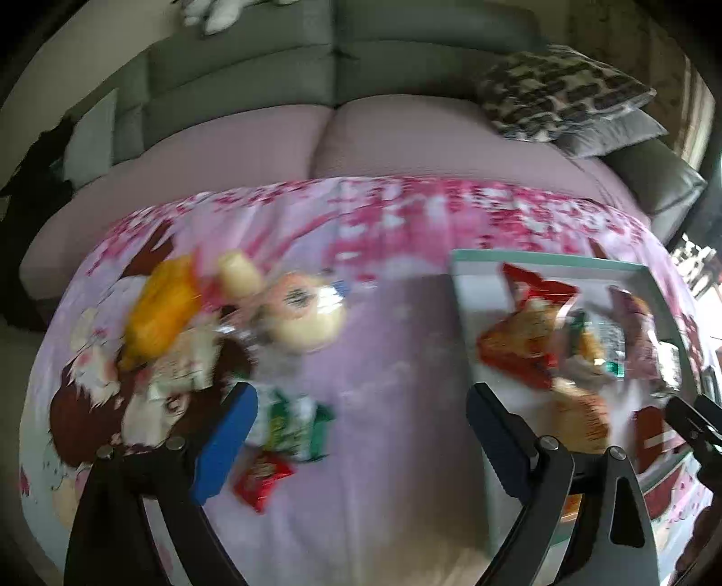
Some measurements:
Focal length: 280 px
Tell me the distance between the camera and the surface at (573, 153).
around 38.3 centimetres
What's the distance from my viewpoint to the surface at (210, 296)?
around 24.0 centimetres
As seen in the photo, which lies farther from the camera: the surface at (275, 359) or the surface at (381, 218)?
the surface at (381, 218)
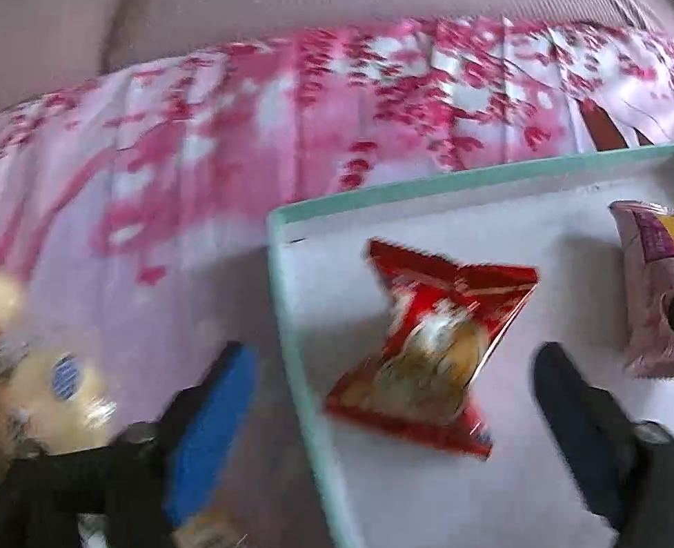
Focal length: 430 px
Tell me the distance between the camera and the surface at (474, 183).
around 20.4 centimetres
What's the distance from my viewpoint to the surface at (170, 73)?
around 27.7 centimetres
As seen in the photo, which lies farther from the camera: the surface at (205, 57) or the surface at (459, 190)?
the surface at (205, 57)
